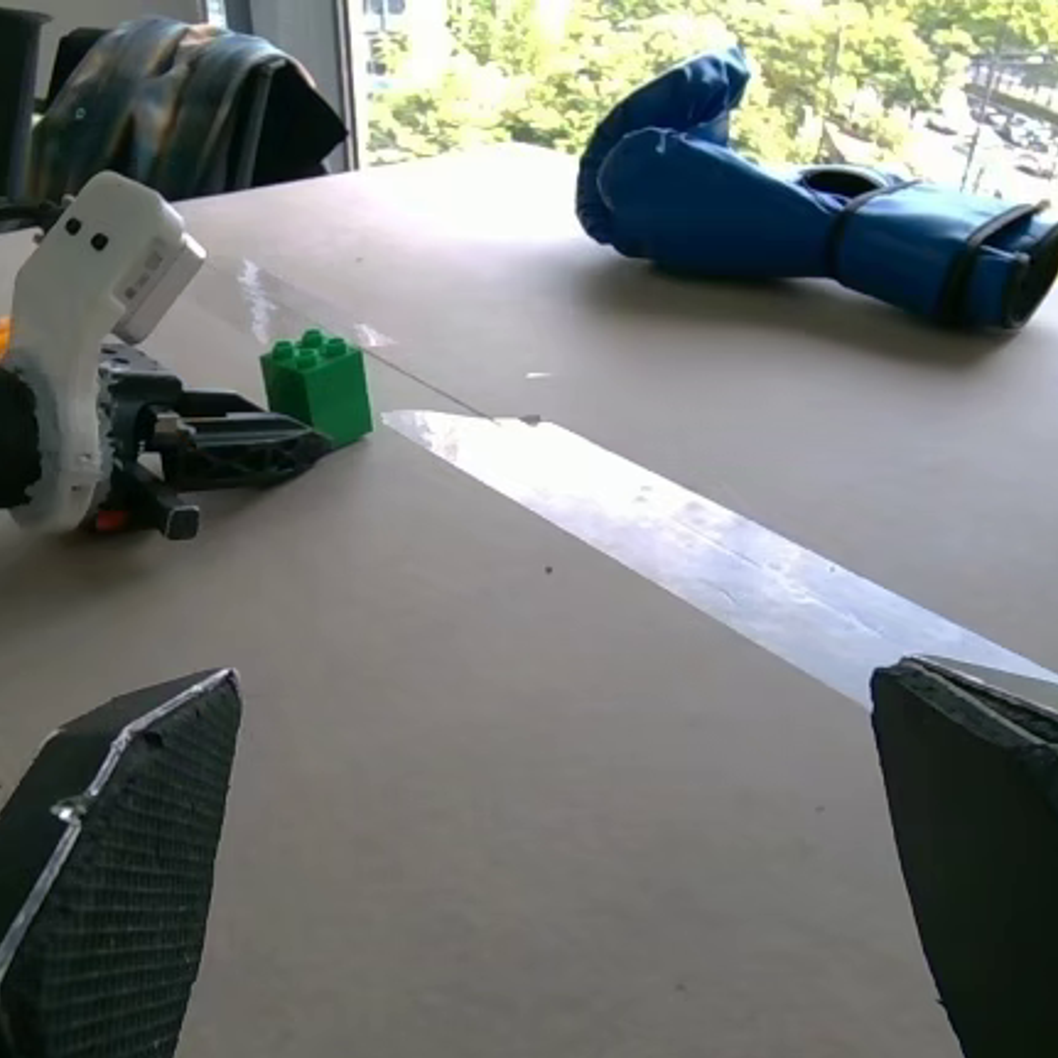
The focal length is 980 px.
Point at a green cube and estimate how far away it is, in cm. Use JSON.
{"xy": [312, 374], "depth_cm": 37.9}
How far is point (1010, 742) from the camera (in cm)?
7.5
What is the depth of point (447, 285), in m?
0.577
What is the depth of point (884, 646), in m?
0.297
